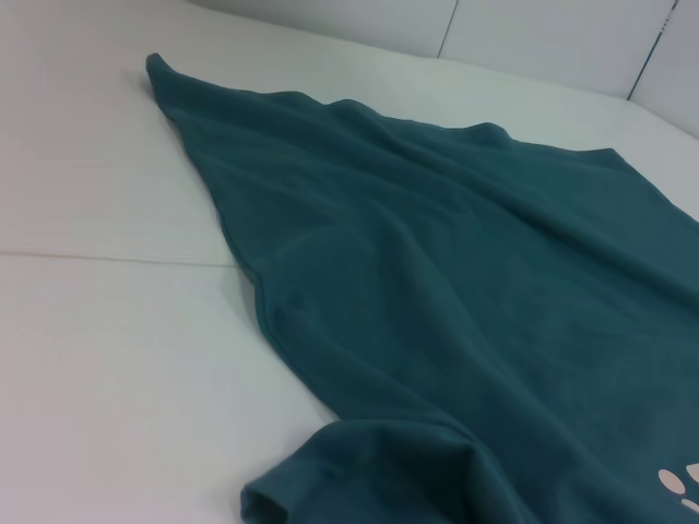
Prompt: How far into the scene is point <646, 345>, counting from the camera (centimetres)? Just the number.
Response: 39.9

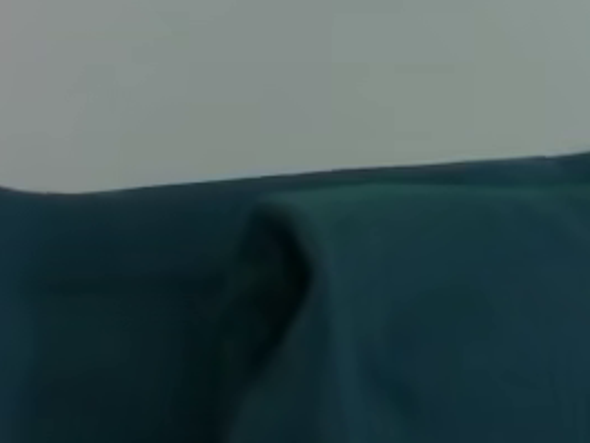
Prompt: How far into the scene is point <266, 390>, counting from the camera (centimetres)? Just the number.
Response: 22.9

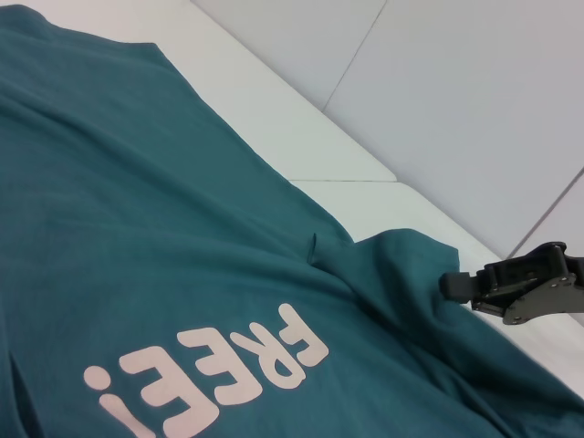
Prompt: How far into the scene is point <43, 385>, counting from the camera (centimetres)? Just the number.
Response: 24.8

